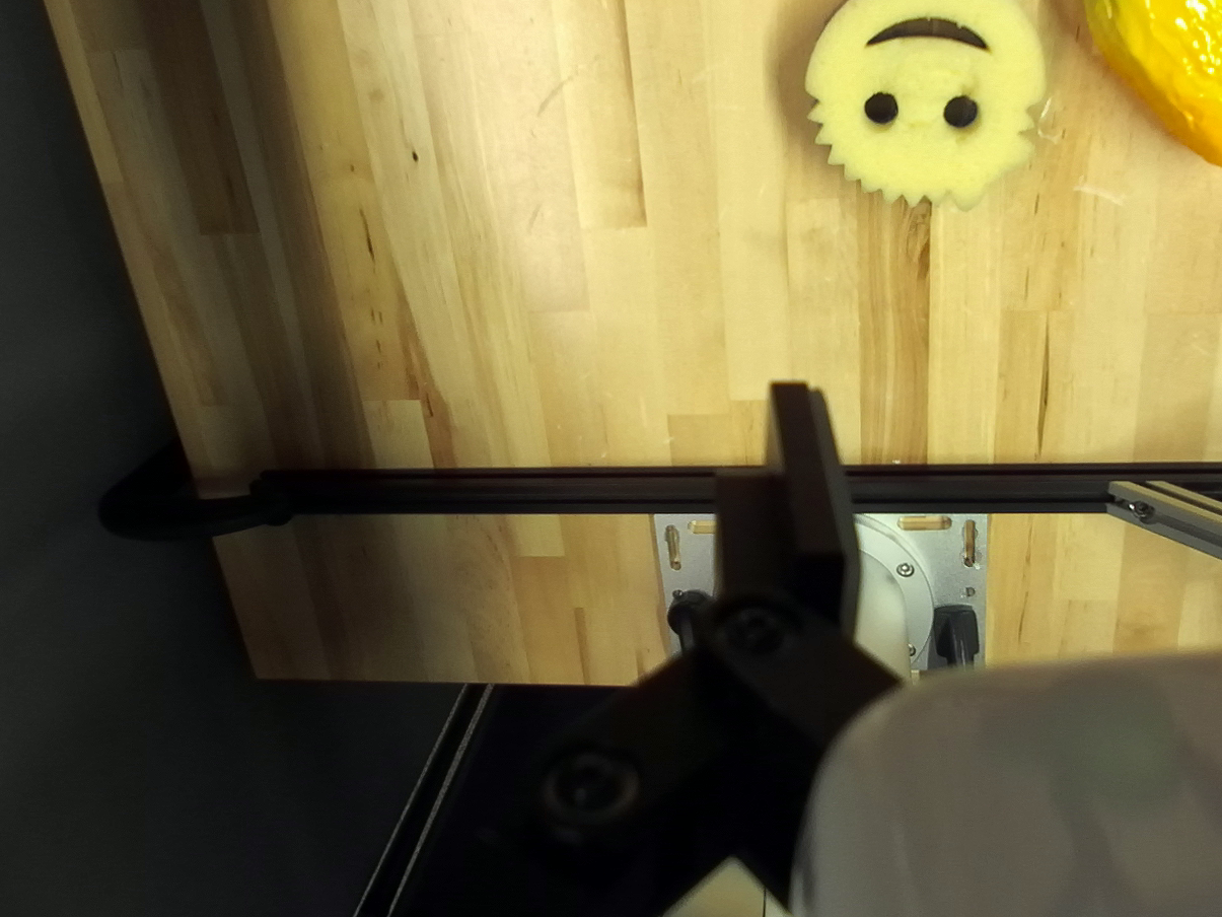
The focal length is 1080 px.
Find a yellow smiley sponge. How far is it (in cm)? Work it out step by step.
Pixel: (926, 65)
Edges: (810, 59), (1028, 107)
Size in pixels = sqrt((1028 - 810)^2 + (107 - 59)^2) = 223 px
Real size ≈ 9.6 cm
Depth = focal length * real size / size in pixels = 1080 * 9.6 / 223 = 46.5 cm
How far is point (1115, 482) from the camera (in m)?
0.559
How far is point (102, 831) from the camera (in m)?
0.620
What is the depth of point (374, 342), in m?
0.602
